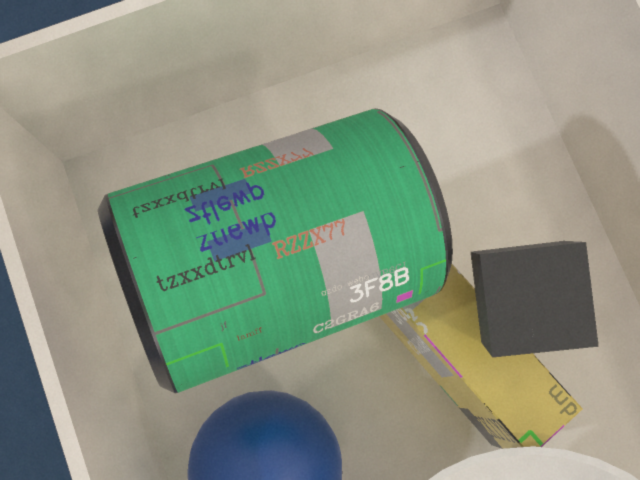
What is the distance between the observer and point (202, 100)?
1.313ft

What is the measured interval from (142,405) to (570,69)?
0.860ft

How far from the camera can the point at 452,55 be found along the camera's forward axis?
0.419 m

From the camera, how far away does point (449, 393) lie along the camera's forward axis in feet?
1.229

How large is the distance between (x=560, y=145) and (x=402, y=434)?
0.559ft

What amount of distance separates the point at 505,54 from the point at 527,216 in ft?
0.293

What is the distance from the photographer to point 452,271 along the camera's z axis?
0.322 meters

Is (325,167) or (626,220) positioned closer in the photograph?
(325,167)

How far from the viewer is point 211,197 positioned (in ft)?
0.830

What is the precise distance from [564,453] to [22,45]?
258 mm

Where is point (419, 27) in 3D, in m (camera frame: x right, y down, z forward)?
(0.053, -0.113, 0.415)

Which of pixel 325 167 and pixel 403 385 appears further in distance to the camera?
pixel 403 385

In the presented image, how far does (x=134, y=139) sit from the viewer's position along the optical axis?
411 mm

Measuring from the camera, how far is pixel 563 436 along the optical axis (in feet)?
1.252

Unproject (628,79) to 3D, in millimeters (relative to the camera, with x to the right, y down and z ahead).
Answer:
(128, -67, 325)

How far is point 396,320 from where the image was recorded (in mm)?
352

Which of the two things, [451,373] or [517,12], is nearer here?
[451,373]

